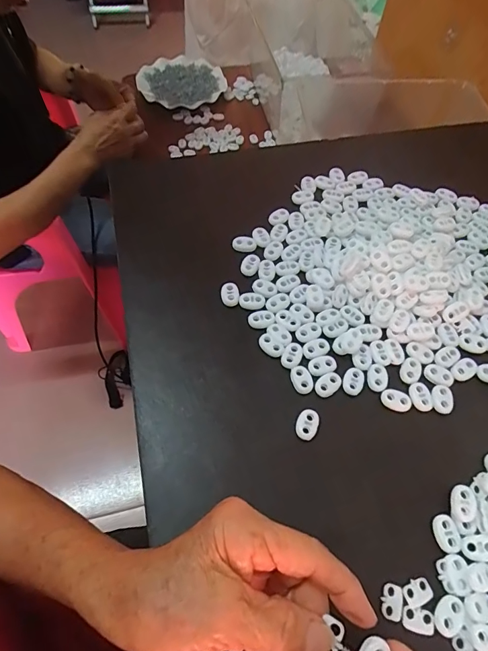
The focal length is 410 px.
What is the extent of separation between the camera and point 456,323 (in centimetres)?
34.4

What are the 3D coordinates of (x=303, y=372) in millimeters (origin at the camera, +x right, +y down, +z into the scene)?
(47, 37, 319)

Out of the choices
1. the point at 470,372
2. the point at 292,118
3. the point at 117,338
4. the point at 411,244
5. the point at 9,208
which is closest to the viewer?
the point at 470,372

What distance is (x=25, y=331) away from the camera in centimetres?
113.9

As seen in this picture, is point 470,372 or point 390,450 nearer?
point 390,450

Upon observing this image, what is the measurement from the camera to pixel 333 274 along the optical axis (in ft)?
1.18

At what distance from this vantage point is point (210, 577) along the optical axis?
0.19 metres

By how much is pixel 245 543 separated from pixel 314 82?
72.4 centimetres

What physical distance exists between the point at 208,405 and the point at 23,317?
97.2cm

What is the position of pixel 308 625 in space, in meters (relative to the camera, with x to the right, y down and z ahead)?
(0.031, 0.144, 0.195)

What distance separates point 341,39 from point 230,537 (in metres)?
1.24

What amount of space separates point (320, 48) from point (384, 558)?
1227mm

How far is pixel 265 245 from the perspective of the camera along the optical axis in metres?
0.38

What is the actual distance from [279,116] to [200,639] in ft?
2.67

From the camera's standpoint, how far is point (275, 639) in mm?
184

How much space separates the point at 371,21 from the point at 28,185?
0.98 metres

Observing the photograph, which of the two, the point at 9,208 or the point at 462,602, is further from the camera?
the point at 9,208

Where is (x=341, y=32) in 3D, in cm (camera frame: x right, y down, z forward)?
(25.1, -75.0, 104.1)

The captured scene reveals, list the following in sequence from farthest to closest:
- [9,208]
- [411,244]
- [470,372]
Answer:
1. [9,208]
2. [411,244]
3. [470,372]

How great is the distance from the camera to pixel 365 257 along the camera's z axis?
36.3 centimetres

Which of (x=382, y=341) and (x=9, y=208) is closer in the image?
(x=382, y=341)

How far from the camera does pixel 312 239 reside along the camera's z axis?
388mm

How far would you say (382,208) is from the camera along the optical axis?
0.41m
